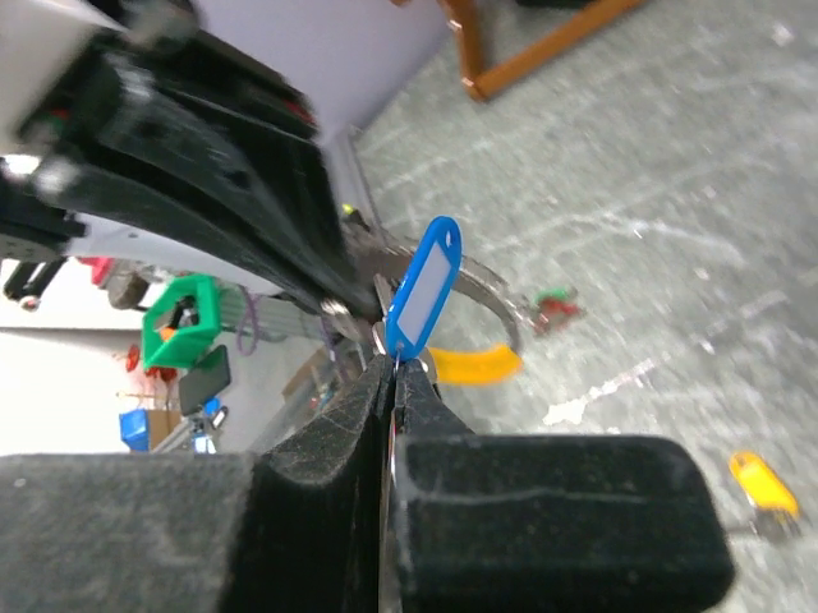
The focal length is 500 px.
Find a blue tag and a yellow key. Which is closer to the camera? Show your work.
Blue tag: at (424, 290), depth ≈ 14.5 cm
Yellow key: at (750, 471), depth ≈ 35.5 cm
Depths: 14.5 < 35.5
Closer: blue tag
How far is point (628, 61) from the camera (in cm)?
48.9
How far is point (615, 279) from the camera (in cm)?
45.4
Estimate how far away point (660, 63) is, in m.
0.468
